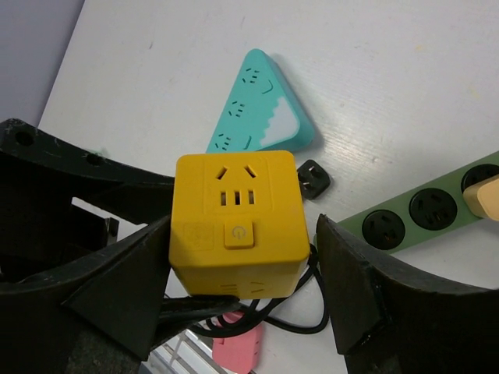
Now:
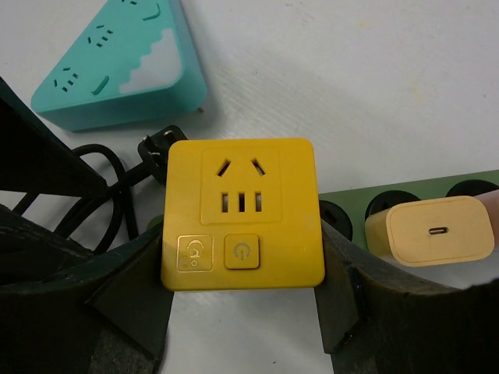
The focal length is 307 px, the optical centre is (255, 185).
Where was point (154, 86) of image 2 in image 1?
[283, 137]
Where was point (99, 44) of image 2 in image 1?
[237, 115]
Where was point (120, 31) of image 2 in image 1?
[249, 104]
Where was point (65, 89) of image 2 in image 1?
[224, 148]
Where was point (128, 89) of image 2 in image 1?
[266, 143]
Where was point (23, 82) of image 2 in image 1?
[188, 145]
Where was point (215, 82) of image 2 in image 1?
[315, 118]
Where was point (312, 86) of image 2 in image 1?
[387, 106]
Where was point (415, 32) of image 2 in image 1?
[465, 42]
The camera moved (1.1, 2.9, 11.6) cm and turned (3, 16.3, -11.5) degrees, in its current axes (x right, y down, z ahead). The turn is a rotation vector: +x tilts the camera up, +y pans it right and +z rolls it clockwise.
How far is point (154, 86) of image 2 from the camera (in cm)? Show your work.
Match in image 1: (283, 137)
Lens distortion: small
With the camera's turn undone = (283, 137) rotated by (-3, -16.3, 11.5) degrees = (203, 151)
Shift in y = 151 − 86 = 65 px
Pixels from centre = 151 − 185 = -34 px
Depth = (focal length × move down − pixels from centre × move ahead) ÷ shift = (307 × 2.9 − (-34) × 11.6) ÷ 65 = (890.3 − (-394.4)) ÷ 65 = 1284.7 ÷ 65 = 19.8 cm
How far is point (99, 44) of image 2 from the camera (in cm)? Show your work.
Match in image 1: (237, 115)
Lens distortion: small
With the camera's turn undone = (237, 115) rotated by (-3, -16.3, 11.5) degrees = (160, 117)
Shift in y = 117 − 44 = 73 px
Pixels from centre = 117 − 185 = -68 px
Depth = (focal length × move down − pixels from centre × move ahead) ÷ shift = (307 × 2.9 − (-68) × 11.6) ÷ 73 = (890.3 − (-788.8)) ÷ 73 = 1679.1 ÷ 73 = 23.0 cm
